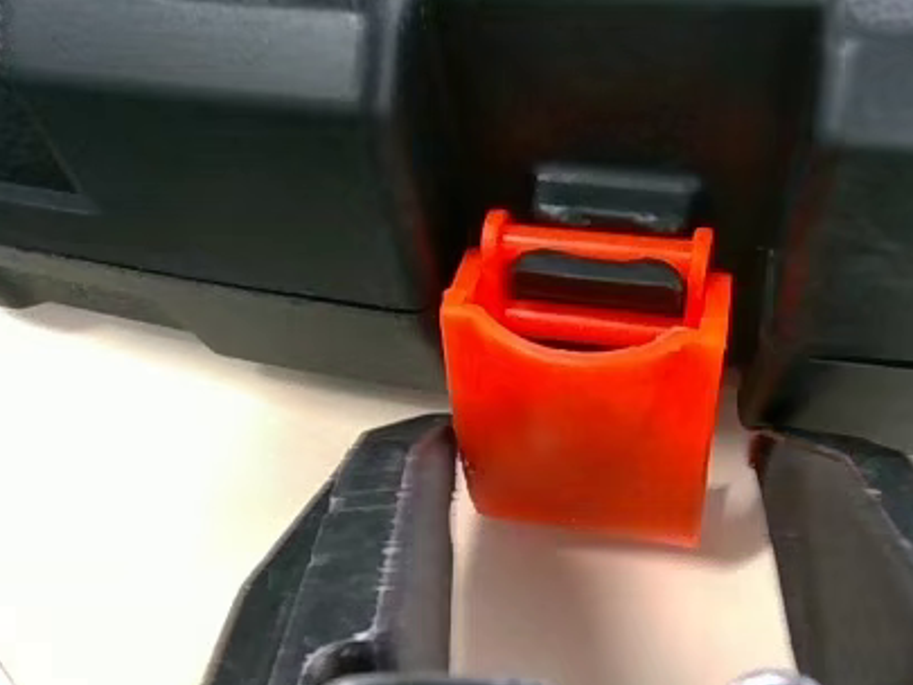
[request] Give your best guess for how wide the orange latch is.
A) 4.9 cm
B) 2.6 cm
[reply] B
